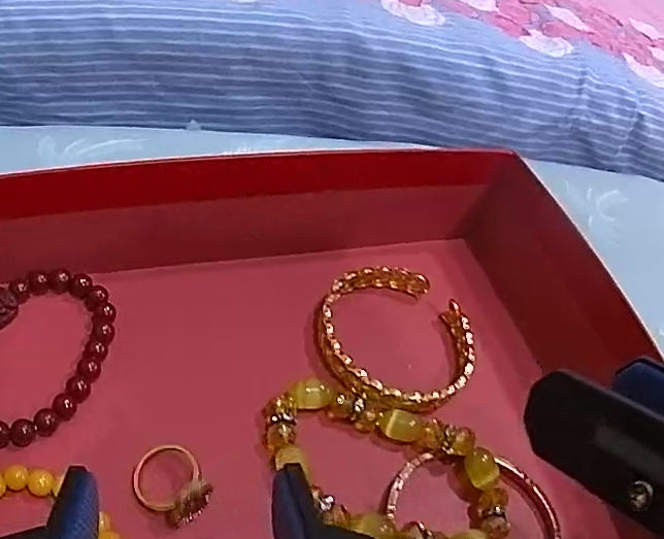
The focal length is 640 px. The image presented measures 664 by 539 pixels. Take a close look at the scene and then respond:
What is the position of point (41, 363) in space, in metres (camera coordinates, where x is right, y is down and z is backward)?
(-0.091, 0.030, -0.185)

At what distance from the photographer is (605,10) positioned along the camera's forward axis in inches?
19.27

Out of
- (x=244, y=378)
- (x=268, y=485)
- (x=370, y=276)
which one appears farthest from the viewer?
(x=370, y=276)

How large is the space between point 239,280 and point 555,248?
0.386 feet

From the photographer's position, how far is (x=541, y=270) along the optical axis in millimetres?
234

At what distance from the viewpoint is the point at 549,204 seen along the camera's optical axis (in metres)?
0.23

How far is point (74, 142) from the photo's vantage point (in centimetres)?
26.4

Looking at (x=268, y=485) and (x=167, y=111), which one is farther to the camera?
(x=167, y=111)

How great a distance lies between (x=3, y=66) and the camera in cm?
28.5

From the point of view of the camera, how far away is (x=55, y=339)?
19.2 cm

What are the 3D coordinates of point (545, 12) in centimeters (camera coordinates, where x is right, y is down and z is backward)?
(16.4, -18.4, -42.0)

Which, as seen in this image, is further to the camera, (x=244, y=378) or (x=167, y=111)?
(x=167, y=111)

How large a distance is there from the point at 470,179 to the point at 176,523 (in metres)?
0.17

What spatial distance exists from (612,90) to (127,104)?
0.29 m

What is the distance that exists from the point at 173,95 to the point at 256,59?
0.05 meters

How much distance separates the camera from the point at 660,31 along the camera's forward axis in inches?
20.17

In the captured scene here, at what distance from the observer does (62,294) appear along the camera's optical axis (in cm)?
20.4

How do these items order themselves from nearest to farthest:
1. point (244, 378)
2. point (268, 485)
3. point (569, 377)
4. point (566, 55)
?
point (569, 377) → point (268, 485) → point (244, 378) → point (566, 55)

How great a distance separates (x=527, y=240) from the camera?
24.1cm

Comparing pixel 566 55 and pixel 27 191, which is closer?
pixel 27 191

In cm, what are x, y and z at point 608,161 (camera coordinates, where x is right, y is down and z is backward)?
(18.2, -7.0, -38.1)

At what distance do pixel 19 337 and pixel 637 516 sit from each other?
0.601ft

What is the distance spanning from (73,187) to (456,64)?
23.2 centimetres
